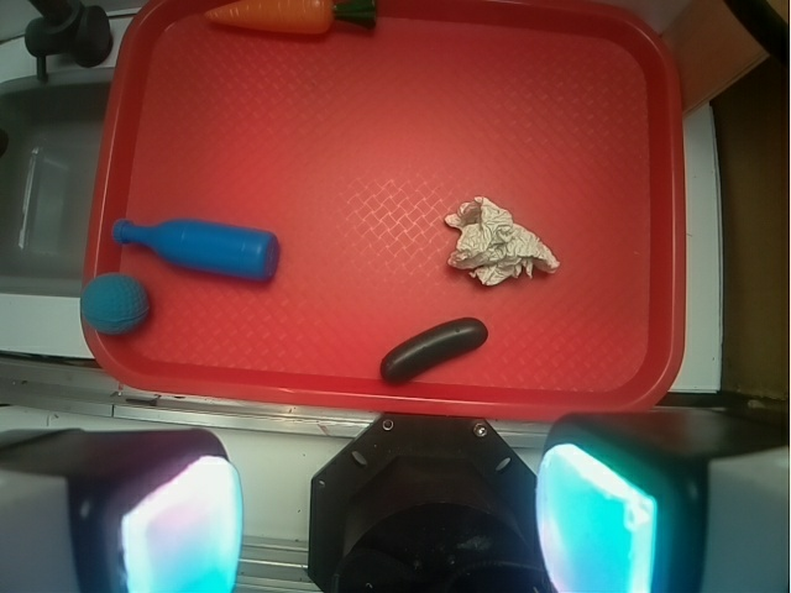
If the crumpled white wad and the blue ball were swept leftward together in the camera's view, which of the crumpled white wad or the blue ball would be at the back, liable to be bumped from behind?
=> the crumpled white wad
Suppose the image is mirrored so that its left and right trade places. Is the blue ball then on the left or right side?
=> right
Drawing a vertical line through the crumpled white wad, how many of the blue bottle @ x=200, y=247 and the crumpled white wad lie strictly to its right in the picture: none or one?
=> none
